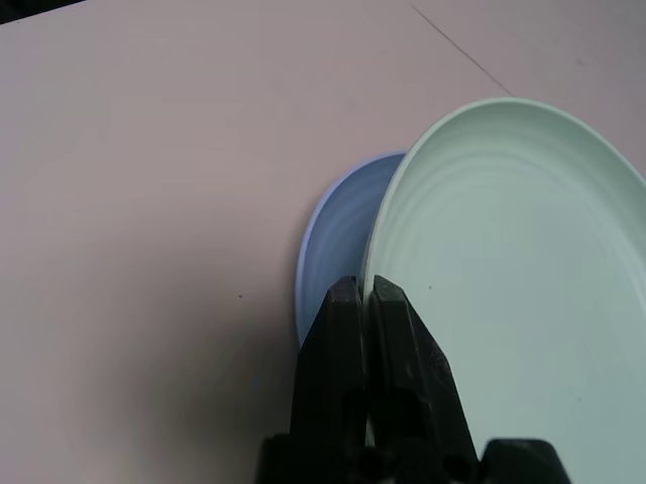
The z-distance from the camera to the light-blue plate at (329, 243) is 7.6 inches.
Along the camera's viewing axis, the spot at (353, 190) is 8.0 inches out.
Straight-line distance, the light-blue plate at (329, 243) to the spot at (35, 451): 5.3 inches.
The scene depth at the spot at (517, 31) is 16.2 inches.
Depth-wise, of the spot at (139, 399) and the spot at (339, 108), the nearer is the spot at (139, 399).
The spot at (42, 144) has a depth from the camera of 6.8 inches.
